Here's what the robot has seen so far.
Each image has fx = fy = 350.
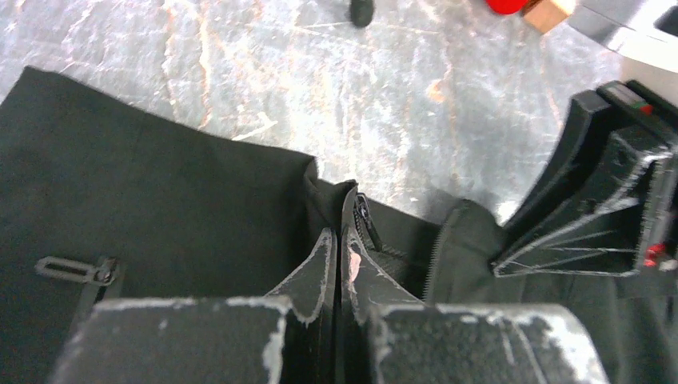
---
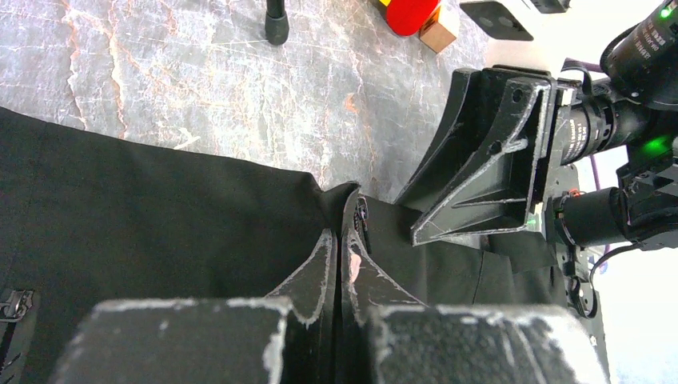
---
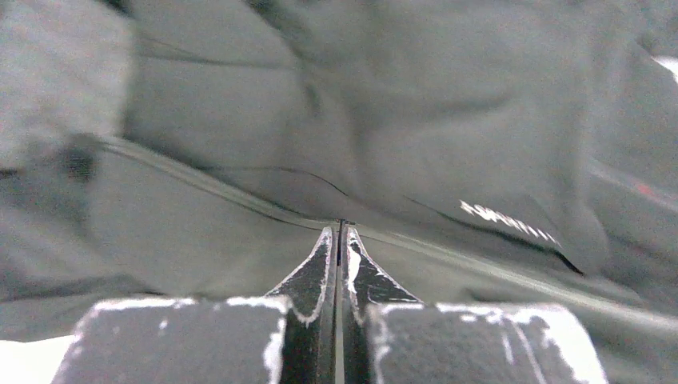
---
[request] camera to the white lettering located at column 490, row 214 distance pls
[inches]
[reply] 11.4
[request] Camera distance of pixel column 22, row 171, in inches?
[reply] 6.9
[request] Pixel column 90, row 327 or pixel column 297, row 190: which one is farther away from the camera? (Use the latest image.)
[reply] pixel column 297, row 190
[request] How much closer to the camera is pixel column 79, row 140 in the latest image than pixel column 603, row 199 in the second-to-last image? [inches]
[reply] 7.4
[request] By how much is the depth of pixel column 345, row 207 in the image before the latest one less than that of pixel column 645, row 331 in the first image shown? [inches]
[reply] 4.2
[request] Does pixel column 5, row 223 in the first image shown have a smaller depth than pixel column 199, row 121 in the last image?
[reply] Yep.
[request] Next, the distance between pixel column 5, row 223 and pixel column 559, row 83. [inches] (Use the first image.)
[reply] 16.7
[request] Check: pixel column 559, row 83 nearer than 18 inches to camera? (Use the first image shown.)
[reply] Yep.
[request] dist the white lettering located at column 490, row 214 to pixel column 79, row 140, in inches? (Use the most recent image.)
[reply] 11.4
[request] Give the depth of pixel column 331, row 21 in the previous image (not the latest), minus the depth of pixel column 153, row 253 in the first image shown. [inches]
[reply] 5.5
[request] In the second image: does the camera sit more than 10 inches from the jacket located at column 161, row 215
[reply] Nope.
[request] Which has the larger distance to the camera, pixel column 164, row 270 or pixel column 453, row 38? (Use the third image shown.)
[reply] pixel column 453, row 38
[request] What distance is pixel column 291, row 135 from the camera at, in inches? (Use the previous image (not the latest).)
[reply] 10.3
